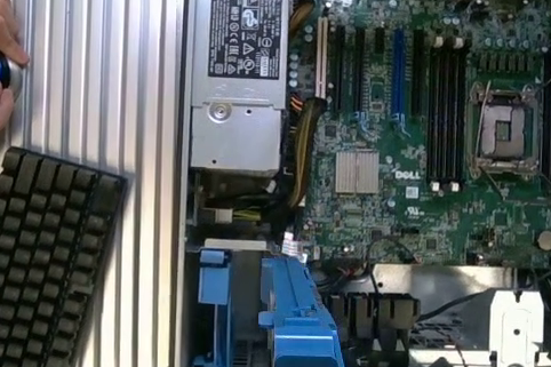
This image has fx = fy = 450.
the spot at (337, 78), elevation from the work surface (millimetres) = 19
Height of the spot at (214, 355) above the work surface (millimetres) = 118
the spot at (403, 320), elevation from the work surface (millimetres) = 80
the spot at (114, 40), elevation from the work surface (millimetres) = 0
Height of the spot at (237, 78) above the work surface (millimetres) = 164
